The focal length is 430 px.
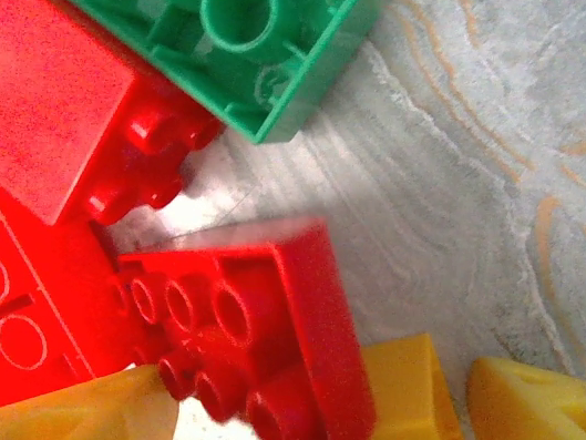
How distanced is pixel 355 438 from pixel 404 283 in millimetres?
40

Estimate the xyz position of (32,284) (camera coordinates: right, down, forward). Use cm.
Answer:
(-5.5, 1.4, 9.4)

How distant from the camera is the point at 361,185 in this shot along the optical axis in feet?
0.301

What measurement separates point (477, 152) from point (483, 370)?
44 millimetres

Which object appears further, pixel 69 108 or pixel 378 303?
pixel 378 303

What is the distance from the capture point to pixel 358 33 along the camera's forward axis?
0.255 ft

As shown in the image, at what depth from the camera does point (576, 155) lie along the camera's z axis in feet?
0.260

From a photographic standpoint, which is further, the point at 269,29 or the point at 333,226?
the point at 333,226

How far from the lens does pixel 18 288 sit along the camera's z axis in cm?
9.5

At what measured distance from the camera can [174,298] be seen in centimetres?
7.7

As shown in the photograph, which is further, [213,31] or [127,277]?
[127,277]

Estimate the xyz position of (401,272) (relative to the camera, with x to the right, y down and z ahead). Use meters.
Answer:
(0.024, 0.011, 0.093)

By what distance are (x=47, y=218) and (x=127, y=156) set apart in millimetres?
17

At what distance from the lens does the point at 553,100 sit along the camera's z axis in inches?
3.09

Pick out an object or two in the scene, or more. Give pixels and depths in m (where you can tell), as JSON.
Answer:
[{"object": "yellow-orange brick", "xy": [400, 418], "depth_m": 0.066}, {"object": "red brick", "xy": [256, 340]}]

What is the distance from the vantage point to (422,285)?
9.2 cm

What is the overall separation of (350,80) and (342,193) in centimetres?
2.3

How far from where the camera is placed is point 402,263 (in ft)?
0.303
